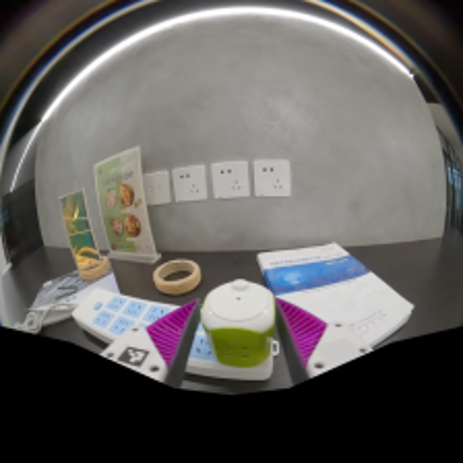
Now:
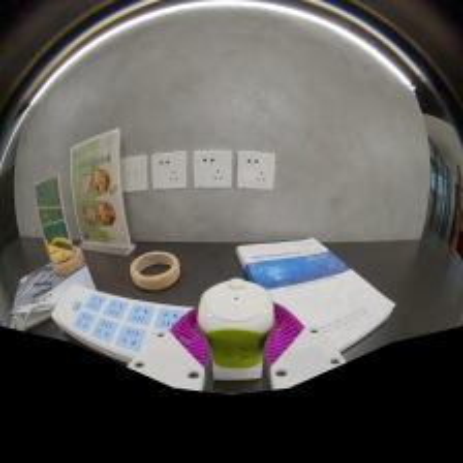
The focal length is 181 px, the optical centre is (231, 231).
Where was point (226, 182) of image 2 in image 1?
[244, 192]
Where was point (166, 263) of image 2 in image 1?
[188, 270]
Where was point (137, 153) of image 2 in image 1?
[158, 169]
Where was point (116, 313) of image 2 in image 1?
[135, 312]
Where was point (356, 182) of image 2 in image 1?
[374, 182]
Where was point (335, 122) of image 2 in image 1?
[346, 123]
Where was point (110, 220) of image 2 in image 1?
[136, 231]
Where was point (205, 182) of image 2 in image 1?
[225, 193]
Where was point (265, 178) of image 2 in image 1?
[282, 186]
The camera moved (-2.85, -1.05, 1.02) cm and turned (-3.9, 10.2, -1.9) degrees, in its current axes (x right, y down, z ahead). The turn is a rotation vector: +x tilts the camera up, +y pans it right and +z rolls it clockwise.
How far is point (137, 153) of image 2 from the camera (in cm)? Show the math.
Match in image 1: (158, 169)
Lens distortion: too large to triangulate
Estimated depth: about 37.3 cm
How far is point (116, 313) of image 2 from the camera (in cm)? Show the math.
Match in image 1: (135, 312)
Lens distortion: too large to triangulate
Estimated depth: about 19.0 cm
